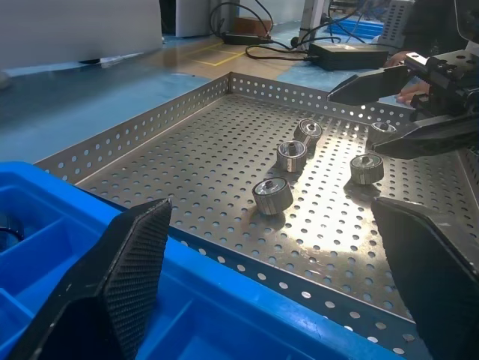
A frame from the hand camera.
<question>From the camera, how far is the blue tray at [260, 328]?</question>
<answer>13.7 centimetres.</answer>
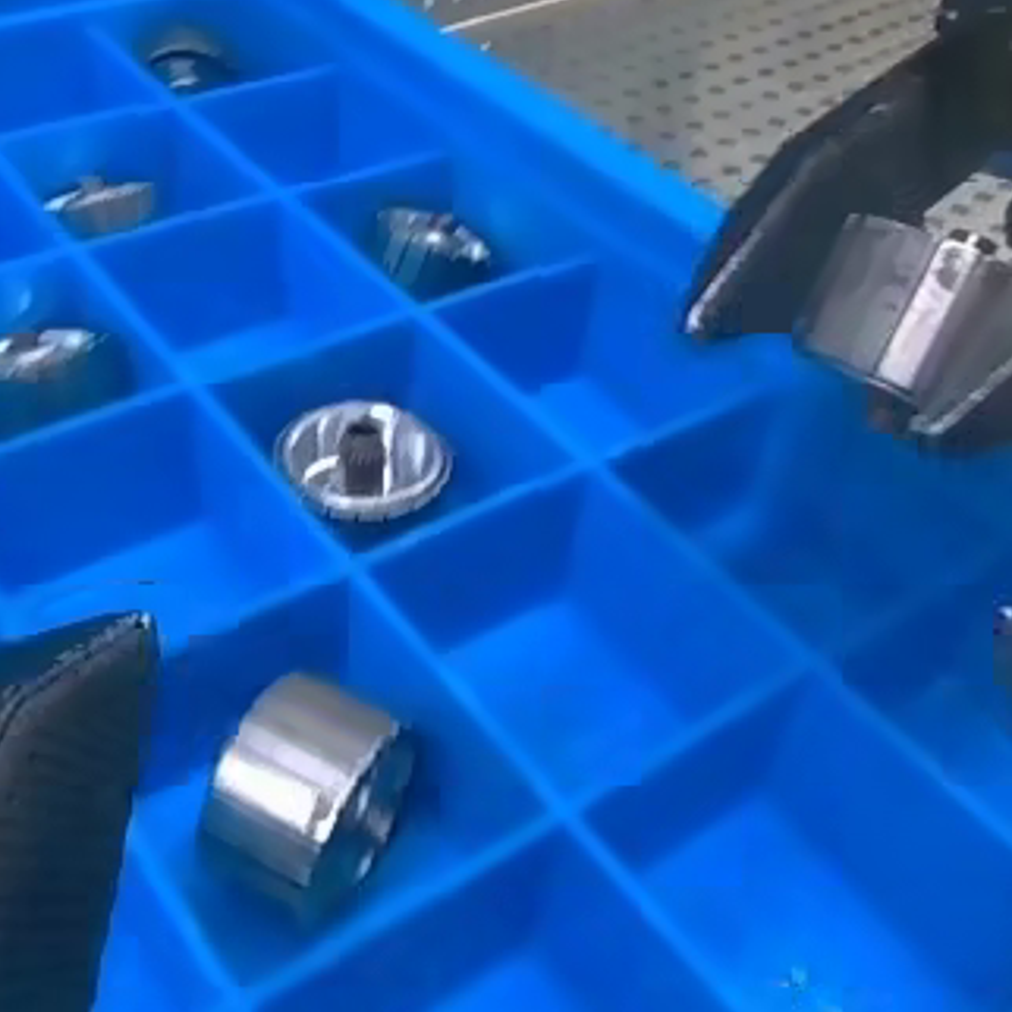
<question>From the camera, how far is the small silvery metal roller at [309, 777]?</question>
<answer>19.0 centimetres.</answer>
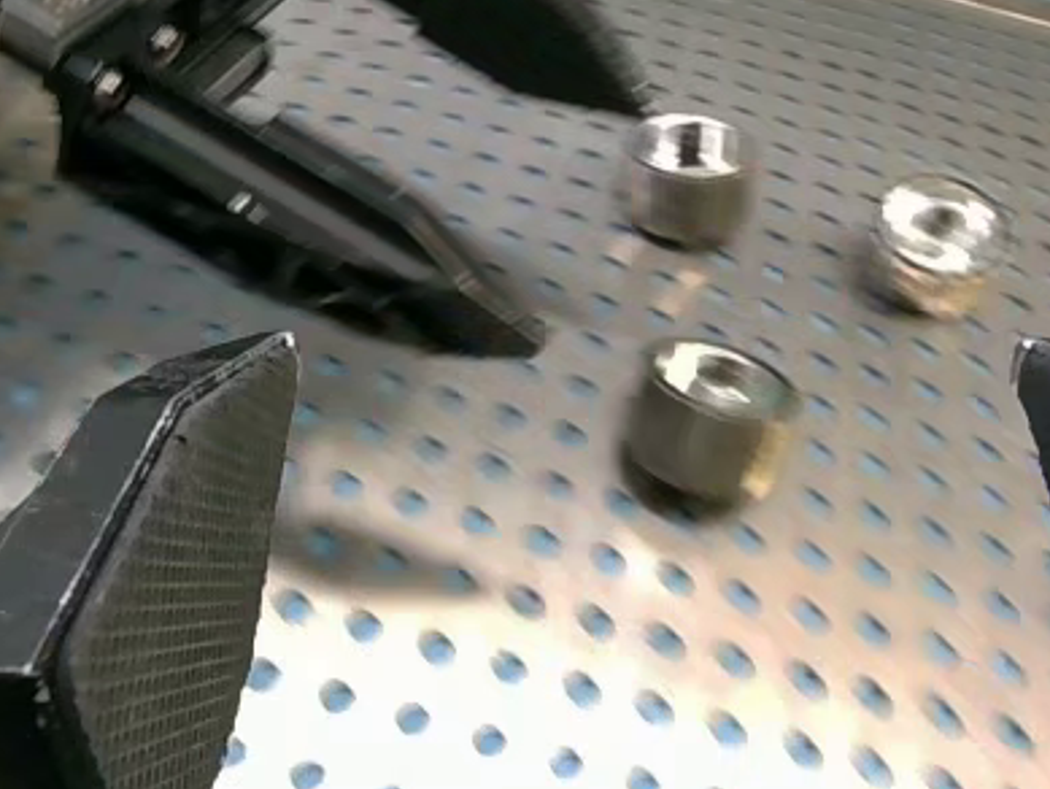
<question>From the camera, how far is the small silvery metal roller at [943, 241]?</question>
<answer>29.4 centimetres.</answer>
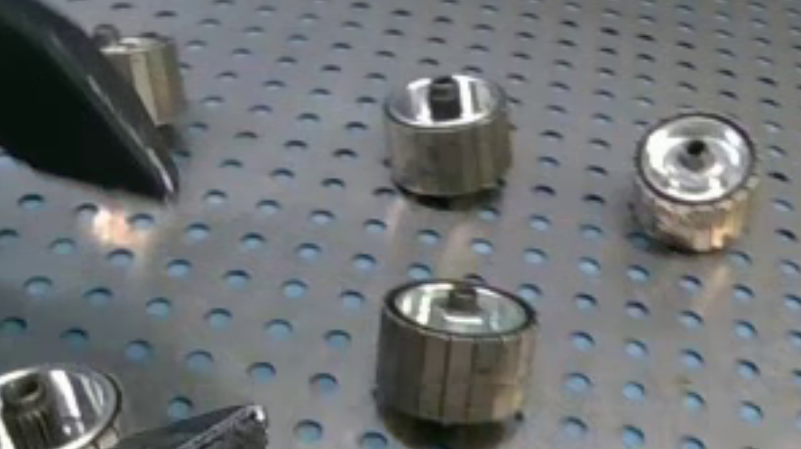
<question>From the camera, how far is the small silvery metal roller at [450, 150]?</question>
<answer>28.8 centimetres.</answer>
